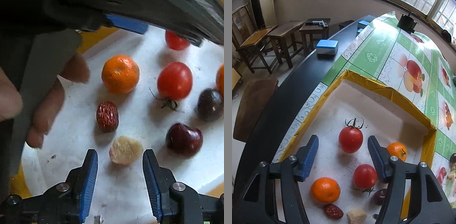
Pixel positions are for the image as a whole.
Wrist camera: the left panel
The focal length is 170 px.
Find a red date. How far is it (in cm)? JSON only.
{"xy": [107, 116], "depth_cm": 15.1}
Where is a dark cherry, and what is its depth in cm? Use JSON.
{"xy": [184, 139], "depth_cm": 11.5}
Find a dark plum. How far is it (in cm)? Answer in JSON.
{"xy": [210, 105], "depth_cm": 11.8}
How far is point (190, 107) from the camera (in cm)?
14.1
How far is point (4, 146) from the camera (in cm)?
6.4
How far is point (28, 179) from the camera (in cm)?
15.7
